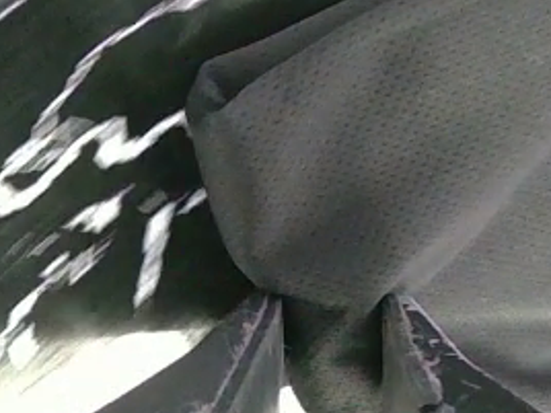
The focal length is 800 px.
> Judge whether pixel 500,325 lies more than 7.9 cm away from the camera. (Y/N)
Y
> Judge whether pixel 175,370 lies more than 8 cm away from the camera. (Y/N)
Y
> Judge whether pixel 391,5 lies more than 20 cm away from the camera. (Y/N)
N
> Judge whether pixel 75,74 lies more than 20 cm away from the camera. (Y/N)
N
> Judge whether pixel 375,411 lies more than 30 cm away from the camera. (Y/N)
N
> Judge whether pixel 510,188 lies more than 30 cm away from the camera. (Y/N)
N
